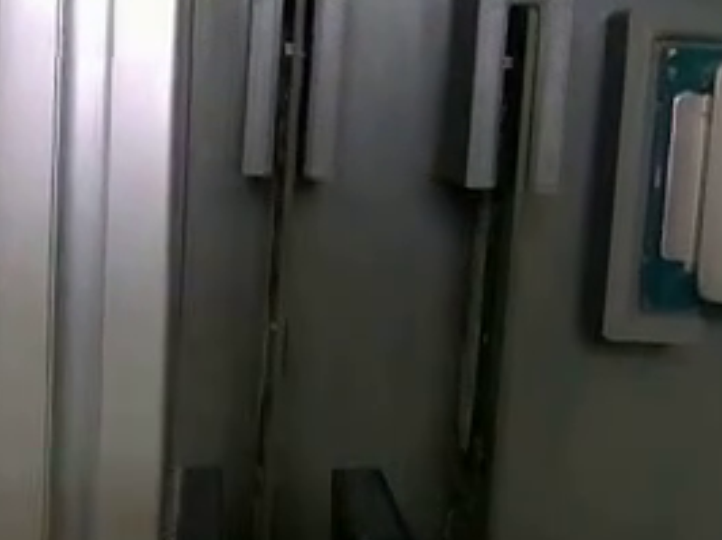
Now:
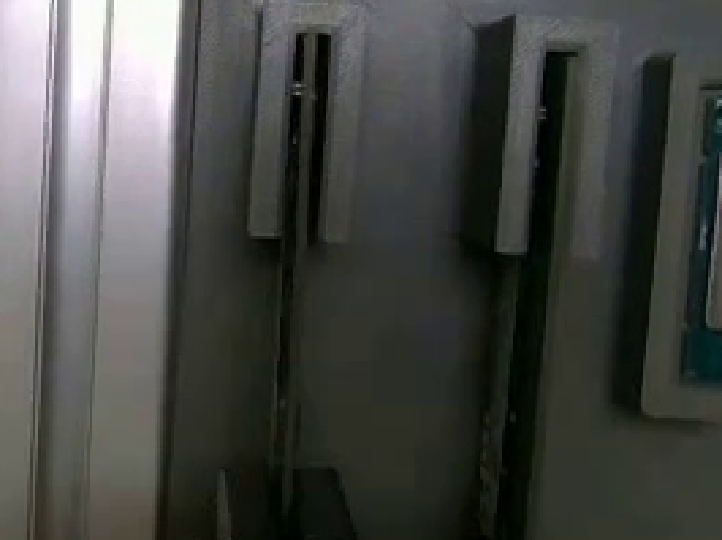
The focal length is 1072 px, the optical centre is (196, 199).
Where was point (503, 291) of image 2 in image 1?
[478, 222]
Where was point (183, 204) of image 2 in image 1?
[184, 159]
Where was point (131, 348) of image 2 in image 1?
[139, 292]
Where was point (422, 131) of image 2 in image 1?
[400, 86]
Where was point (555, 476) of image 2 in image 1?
[529, 400]
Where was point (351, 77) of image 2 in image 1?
[334, 30]
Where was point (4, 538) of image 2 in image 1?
[26, 468]
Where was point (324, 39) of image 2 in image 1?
out of view
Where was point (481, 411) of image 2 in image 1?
[460, 341]
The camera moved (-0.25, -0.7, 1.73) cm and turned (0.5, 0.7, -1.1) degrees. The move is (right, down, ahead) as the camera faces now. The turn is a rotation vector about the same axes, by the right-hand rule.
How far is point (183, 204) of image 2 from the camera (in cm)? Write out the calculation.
Same point in image 1: (184, 159)
Lens distortion: small
Corrected for the turn = (184, 159) rotated by (-0.5, -0.7, 1.1) degrees = (172, 168)
Disparity in y = 168 - 204 = -36 px
Pixels from centre = 168 - 199 = -31 px
Depth = (focal length * move down - pixels from centre * move ahead) / disparity = (1072 * (-0.7) - (-31) * 1.73) / (-36) = (-750.4 - (-53.63)) / (-36) = -696.77 / (-36) = 19.4 cm
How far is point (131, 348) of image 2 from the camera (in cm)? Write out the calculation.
Same point in image 1: (139, 292)
Lens distortion: small
Corrected for the turn = (139, 292) rotated by (-0.5, -0.7, 1.1) degrees = (124, 300)
Disparity in y = 300 - 348 = -48 px
Pixels from centre = 300 - 199 = 101 px
Depth = (focal length * move down - pixels from centre * move ahead) / disparity = (1072 * (-0.7) - 101 * 1.73) / (-48) = (-750.4 - 174.73) / (-48) = -925.13 / (-48) = 19.3 cm
